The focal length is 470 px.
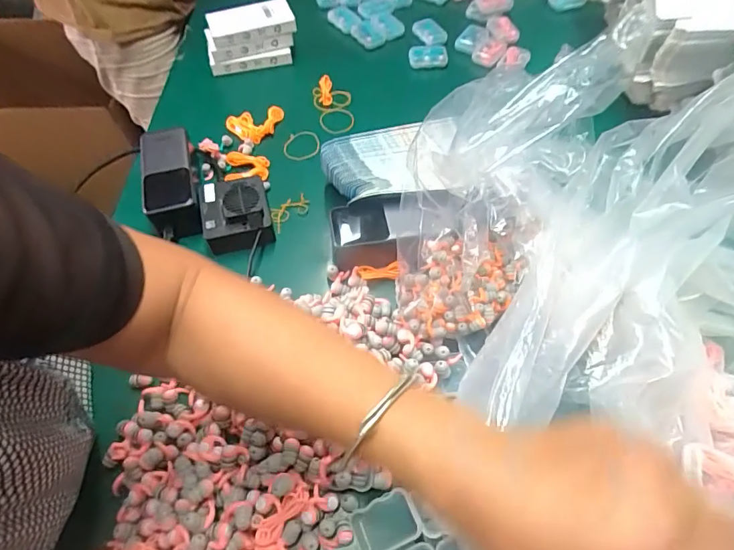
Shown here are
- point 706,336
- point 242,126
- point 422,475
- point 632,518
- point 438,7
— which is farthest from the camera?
point 438,7

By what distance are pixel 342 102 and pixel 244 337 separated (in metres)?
0.486

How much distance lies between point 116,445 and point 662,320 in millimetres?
425

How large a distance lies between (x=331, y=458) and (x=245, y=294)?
0.162m

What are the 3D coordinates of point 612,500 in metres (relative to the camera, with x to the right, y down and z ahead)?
(0.090, 0.083, 0.171)

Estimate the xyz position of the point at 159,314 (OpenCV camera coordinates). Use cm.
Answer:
(-11.4, 2.2, 25.6)

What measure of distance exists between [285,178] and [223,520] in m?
0.375

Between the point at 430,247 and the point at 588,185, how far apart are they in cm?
14.5

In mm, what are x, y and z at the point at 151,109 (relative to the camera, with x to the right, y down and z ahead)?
(-429, -329, 925)

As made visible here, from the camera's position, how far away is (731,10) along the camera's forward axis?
492mm

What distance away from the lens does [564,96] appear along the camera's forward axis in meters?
0.316

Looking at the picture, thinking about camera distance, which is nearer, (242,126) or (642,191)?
(642,191)

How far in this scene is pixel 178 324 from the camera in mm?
257

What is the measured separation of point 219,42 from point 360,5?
23.4cm

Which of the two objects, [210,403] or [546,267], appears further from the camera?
[210,403]

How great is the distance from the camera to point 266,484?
368mm

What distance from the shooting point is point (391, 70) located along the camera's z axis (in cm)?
70.2

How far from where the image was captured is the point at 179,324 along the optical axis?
0.257 m

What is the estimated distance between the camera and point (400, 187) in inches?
18.60

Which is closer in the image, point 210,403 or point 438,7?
point 210,403

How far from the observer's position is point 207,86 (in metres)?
0.708

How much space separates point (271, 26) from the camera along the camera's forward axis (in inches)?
26.23

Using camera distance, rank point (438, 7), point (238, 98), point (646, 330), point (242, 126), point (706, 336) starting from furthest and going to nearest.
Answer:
point (438, 7) → point (238, 98) → point (242, 126) → point (706, 336) → point (646, 330)
